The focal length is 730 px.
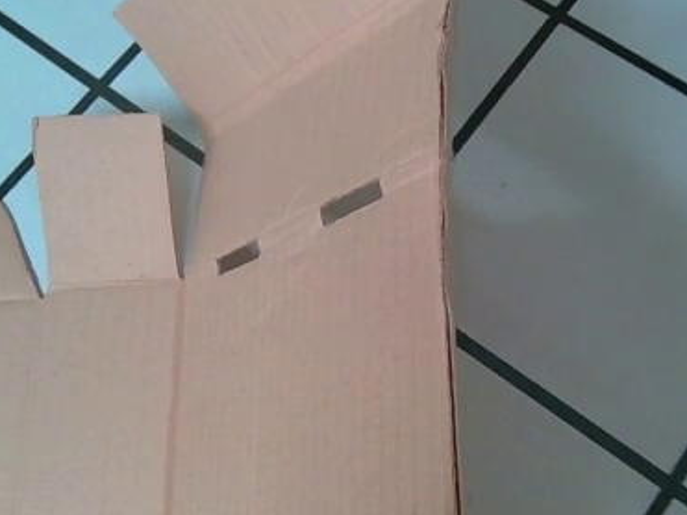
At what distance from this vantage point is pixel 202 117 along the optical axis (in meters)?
0.215

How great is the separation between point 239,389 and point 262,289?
2.4cm

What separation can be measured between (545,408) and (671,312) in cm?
4.3

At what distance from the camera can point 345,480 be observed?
131mm

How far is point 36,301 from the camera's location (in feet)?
0.687

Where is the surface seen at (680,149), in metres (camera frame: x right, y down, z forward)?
(0.096, -0.031, 0.201)

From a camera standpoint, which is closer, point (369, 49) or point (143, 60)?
point (369, 49)

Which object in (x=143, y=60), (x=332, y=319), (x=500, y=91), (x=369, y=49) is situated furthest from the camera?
(x=143, y=60)

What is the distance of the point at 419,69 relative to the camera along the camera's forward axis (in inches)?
5.95

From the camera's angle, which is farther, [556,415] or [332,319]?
[556,415]

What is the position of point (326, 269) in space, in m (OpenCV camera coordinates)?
(-0.003, 0.003, 0.154)

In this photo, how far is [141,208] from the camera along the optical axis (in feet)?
0.676

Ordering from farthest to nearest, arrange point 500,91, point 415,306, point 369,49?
point 500,91 > point 369,49 > point 415,306

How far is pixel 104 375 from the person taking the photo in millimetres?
199

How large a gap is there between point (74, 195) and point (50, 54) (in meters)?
0.062

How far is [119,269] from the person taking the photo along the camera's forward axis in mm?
208

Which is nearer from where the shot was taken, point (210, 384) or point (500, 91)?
point (210, 384)

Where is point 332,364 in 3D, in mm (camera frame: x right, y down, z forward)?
(-2, 21, 144)

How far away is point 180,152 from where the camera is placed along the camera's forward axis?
224 mm

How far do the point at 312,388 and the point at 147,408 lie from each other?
0.064 meters

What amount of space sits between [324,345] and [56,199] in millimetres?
98

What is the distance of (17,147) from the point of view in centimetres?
23.2

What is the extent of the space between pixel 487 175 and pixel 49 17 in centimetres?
14.8
